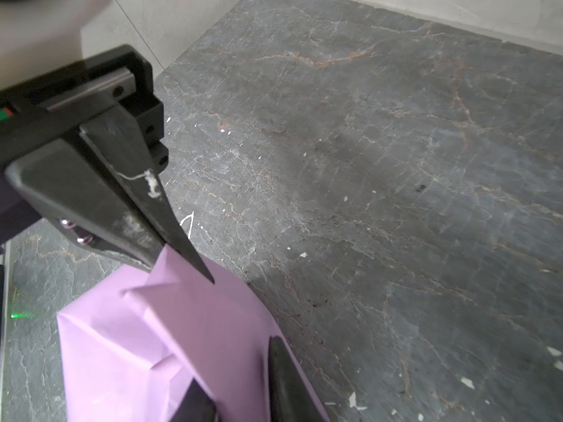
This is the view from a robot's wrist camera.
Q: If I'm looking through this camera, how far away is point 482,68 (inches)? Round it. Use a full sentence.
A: Point 482,68 has a depth from the camera of 11 in.
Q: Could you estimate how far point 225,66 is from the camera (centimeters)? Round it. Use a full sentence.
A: From the lens, point 225,66 is about 41 cm away.
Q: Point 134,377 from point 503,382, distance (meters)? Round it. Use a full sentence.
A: The vector from point 134,377 to point 503,382 has a length of 0.22 m.
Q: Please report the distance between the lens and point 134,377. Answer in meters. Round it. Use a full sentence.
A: The range from the camera to point 134,377 is 0.09 m.
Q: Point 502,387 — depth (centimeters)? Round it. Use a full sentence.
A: The z-distance from the camera to point 502,387 is 18 cm.
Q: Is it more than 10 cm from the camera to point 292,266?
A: Yes.
